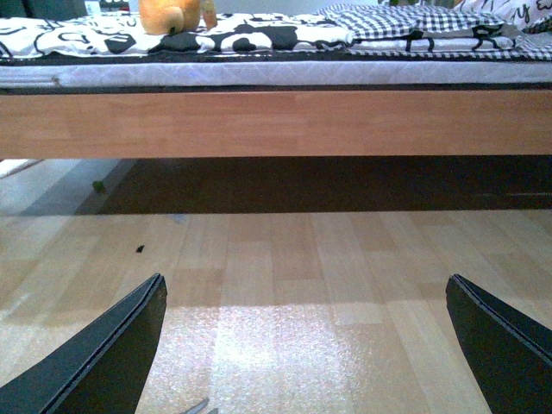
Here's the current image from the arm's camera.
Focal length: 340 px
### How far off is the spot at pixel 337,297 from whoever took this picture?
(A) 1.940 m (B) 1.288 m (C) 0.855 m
C

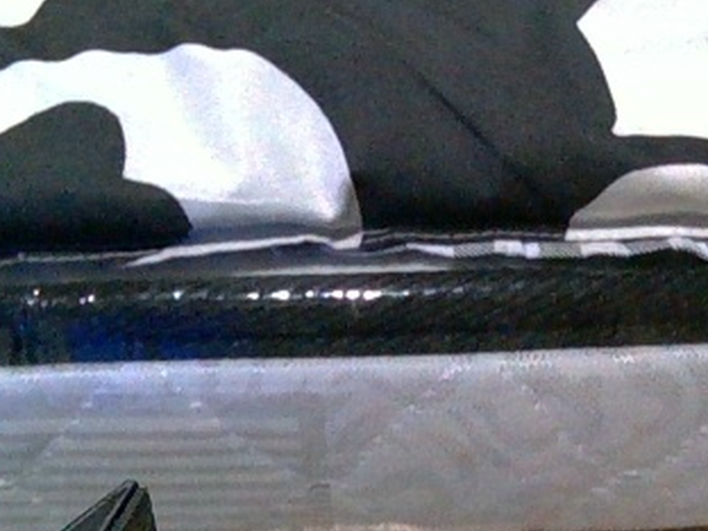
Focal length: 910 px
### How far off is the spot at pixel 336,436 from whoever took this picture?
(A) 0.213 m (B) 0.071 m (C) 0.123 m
A

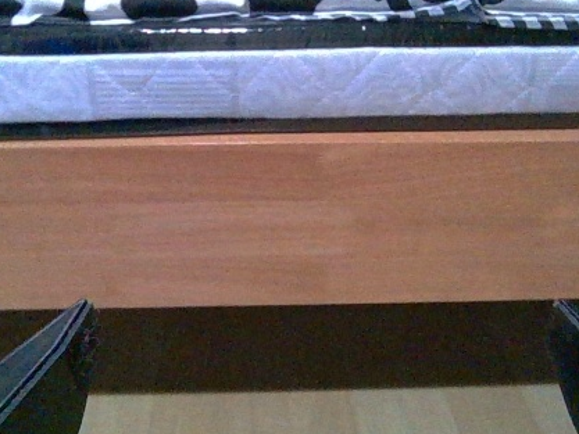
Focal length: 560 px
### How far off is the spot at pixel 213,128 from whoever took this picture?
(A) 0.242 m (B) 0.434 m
B

